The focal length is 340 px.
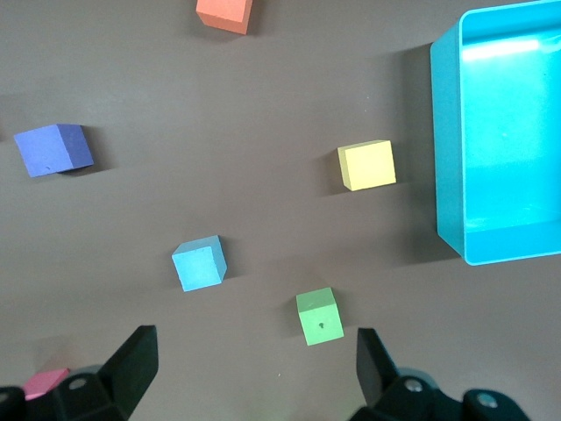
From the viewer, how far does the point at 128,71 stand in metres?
0.497

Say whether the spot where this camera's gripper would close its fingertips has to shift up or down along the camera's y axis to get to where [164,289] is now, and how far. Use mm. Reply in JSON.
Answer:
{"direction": "down", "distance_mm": 73}

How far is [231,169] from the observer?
0.533m

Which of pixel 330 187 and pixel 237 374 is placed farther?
pixel 237 374

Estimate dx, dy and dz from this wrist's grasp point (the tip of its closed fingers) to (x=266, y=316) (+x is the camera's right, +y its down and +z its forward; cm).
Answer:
(-1.8, 12.2, 42.7)

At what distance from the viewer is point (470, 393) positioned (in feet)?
0.328

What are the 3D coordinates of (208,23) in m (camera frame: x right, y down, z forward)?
(-0.104, -0.263, 0.470)

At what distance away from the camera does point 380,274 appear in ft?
1.894

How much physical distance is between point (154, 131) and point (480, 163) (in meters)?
0.514

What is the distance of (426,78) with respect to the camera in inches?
20.02

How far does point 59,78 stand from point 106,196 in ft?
0.608

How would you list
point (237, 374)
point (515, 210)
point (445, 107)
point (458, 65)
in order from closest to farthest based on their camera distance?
point (458, 65)
point (445, 107)
point (515, 210)
point (237, 374)

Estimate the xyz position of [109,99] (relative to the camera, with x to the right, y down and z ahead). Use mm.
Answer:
(-261, -169, 505)

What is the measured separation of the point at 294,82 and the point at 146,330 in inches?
17.50

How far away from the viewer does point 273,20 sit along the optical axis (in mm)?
486

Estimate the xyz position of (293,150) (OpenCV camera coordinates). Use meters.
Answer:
(0.016, -0.095, 0.528)

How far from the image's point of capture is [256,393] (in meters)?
0.626

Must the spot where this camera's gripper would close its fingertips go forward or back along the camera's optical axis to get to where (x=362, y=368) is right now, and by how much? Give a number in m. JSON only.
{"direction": "back", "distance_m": 0.026}

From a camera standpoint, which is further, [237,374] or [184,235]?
[237,374]

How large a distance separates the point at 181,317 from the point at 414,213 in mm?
431

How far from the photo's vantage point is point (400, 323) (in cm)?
59.9

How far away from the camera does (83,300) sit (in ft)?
1.893

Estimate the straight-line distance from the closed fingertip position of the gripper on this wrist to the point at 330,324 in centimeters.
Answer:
39.8

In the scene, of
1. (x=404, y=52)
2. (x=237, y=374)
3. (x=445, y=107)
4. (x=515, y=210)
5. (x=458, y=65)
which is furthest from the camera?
(x=237, y=374)

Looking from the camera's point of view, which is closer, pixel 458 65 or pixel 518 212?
pixel 458 65

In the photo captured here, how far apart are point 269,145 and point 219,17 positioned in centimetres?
18.3

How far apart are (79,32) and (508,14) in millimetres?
575
